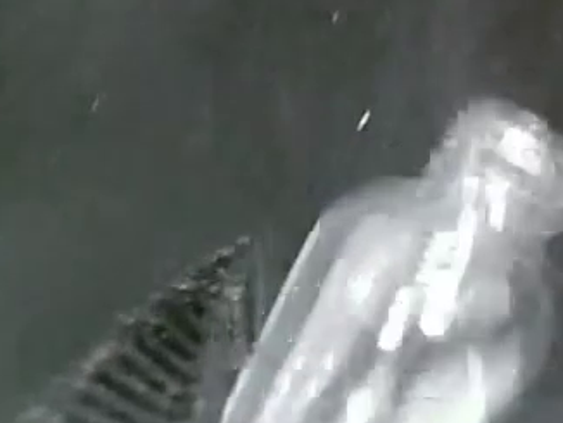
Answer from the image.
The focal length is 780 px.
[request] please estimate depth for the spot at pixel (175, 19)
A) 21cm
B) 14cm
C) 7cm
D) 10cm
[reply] B
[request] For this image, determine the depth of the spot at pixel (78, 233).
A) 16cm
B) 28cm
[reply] A
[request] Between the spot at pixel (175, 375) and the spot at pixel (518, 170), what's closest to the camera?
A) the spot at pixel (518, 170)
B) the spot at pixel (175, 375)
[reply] B
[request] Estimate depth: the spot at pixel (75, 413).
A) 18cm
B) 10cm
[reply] B
